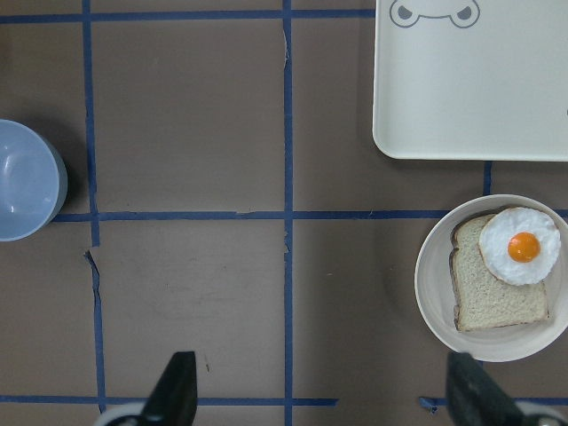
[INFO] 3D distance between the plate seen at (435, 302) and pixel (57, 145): 0.496 m.
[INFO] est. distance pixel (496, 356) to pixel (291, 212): 0.298 m.
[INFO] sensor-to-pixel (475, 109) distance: 0.487 m.
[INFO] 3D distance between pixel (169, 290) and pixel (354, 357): 0.245 m.
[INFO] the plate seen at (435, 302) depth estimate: 0.497 m.
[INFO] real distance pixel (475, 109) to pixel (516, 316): 0.250 m.
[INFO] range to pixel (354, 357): 0.514 m.
